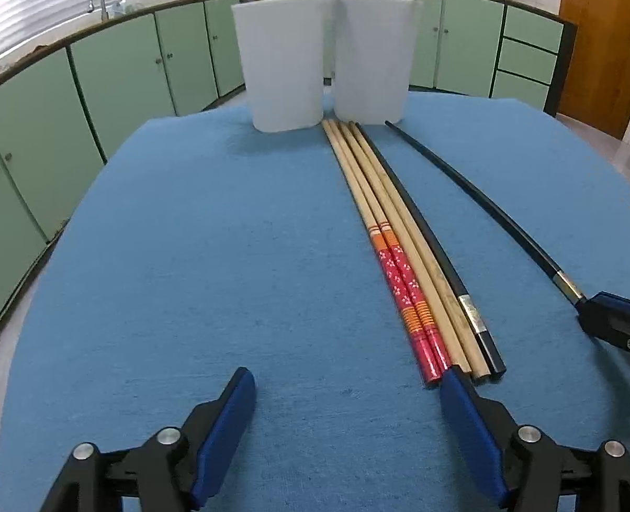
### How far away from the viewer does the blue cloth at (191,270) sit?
~165 millimetres

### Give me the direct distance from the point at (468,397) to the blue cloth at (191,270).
~144 millimetres

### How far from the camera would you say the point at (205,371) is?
~124 millimetres

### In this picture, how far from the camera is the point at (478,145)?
~247 millimetres

